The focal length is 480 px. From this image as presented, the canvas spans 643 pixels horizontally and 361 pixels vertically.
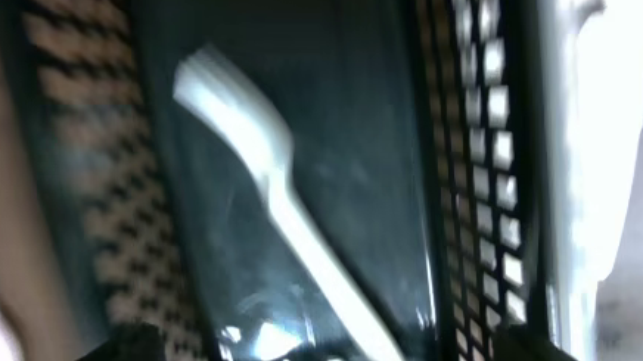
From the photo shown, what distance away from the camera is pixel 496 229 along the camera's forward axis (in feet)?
0.487

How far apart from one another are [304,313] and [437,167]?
8.4 centimetres

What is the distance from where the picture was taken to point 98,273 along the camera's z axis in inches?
4.66

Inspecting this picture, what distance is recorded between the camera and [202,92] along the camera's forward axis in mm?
184

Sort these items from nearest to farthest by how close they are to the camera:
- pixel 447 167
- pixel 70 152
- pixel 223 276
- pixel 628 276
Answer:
pixel 70 152, pixel 447 167, pixel 223 276, pixel 628 276

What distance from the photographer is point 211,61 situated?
0.183 m

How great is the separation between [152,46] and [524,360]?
161 mm

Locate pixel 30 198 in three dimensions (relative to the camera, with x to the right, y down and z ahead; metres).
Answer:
(-0.118, 0.007, 0.193)

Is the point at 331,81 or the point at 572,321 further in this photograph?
the point at 331,81

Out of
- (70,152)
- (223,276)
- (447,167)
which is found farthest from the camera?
(223,276)

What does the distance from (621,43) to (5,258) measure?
27.2 centimetres

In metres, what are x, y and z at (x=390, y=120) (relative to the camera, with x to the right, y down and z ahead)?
(0.028, -0.025, 0.196)

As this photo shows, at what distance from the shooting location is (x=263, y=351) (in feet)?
0.682

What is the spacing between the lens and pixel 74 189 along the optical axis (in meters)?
0.115

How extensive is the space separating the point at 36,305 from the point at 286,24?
0.516ft

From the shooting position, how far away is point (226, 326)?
0.666 feet

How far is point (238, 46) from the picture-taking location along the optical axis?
0.183 m

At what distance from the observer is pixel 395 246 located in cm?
20.4

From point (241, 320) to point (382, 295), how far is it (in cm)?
6.2

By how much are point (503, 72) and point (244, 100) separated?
99 mm

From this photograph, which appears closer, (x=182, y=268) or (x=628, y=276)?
(x=182, y=268)

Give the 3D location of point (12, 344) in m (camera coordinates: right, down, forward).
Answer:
(-0.130, 0.069, 0.200)
